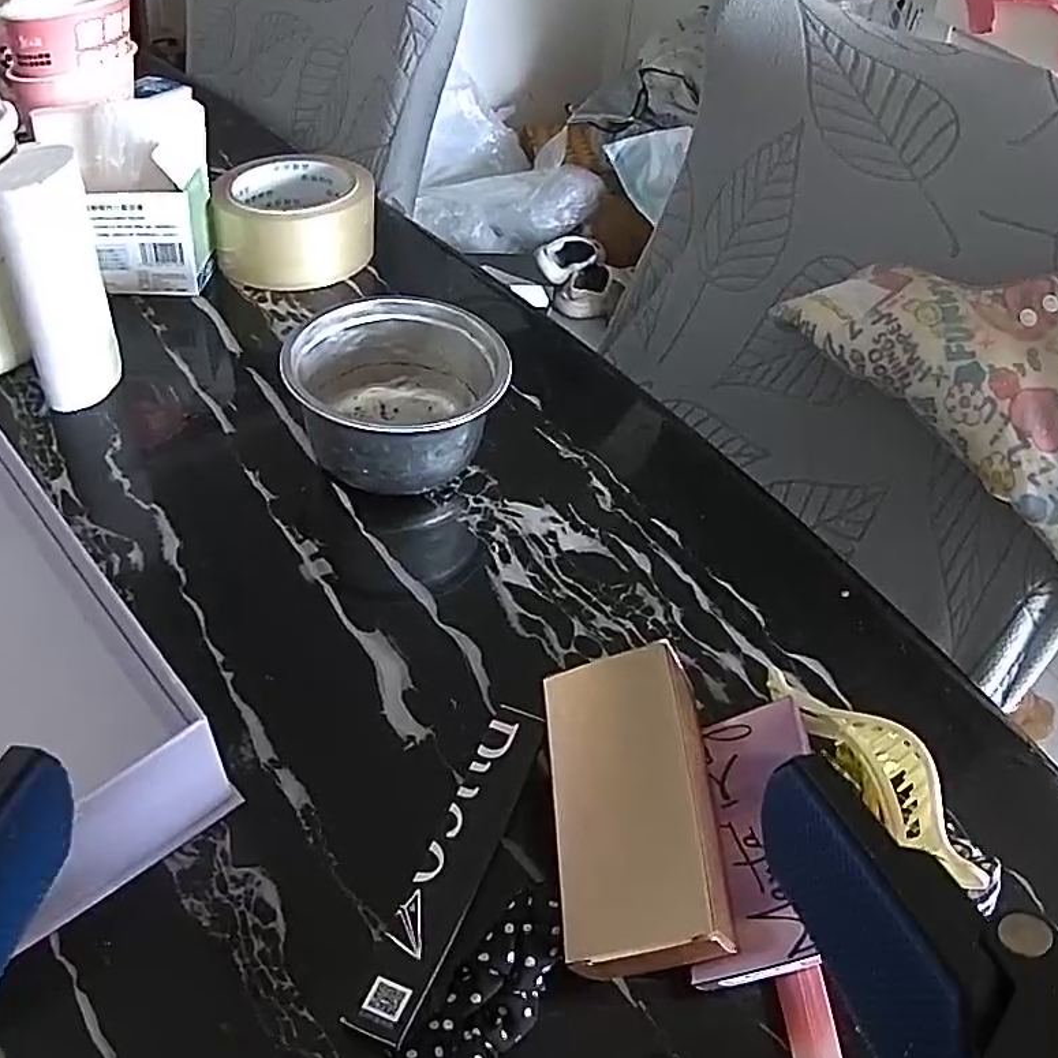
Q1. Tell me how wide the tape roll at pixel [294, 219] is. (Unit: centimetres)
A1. It's about 9.8 cm across.

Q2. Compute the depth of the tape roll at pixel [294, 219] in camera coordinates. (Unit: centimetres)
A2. Approximately 46.1 cm.

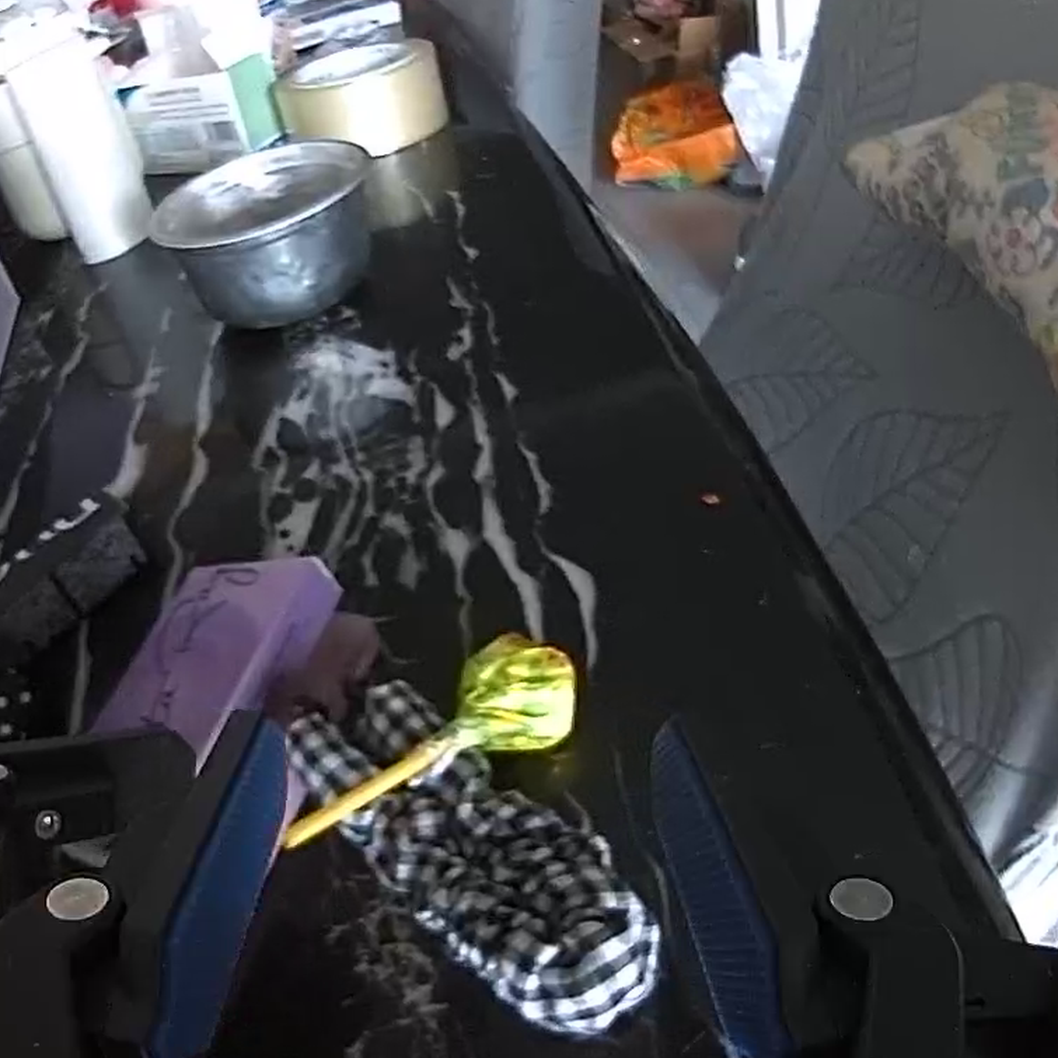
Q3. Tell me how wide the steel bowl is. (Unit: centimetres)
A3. It's about 7.8 cm across.

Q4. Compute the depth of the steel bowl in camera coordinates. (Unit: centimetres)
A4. Approximately 30.6 cm.

